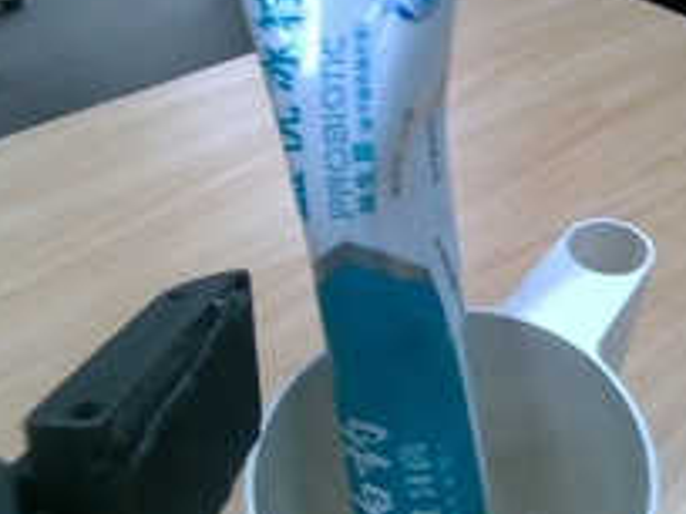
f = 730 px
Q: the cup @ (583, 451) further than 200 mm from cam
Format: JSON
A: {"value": false}
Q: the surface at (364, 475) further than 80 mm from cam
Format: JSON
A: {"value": true}
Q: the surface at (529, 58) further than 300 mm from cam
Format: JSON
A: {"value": true}
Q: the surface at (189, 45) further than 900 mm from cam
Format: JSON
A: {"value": true}
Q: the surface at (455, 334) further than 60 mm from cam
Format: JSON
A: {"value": true}
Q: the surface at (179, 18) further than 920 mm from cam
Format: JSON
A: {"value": true}
